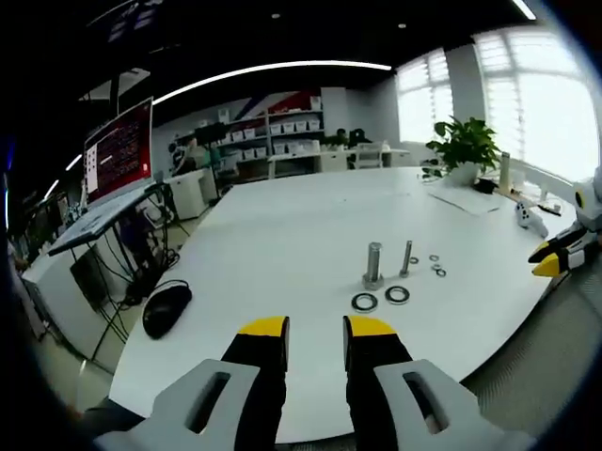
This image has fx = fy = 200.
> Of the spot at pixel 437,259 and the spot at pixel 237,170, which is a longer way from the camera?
Out of the spot at pixel 437,259 and the spot at pixel 237,170, the one further from the camera is the spot at pixel 237,170.
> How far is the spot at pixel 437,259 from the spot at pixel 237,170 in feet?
The Euclidean distance from the spot at pixel 437,259 to the spot at pixel 237,170 measures 17.4 feet.
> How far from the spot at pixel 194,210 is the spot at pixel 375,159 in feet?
The distance from the spot at pixel 375,159 to the spot at pixel 194,210 is 10.7 feet.
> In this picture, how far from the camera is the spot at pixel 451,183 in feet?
The camera is separated from the spot at pixel 451,183 by 2.6 feet.
